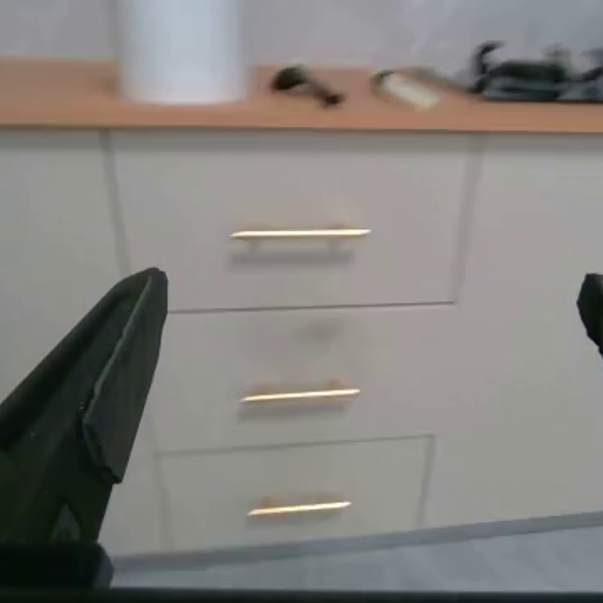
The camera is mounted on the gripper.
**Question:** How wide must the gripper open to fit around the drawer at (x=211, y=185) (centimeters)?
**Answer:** 19.9

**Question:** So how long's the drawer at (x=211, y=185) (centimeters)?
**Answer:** 36.7

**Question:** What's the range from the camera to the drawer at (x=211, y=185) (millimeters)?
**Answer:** 565

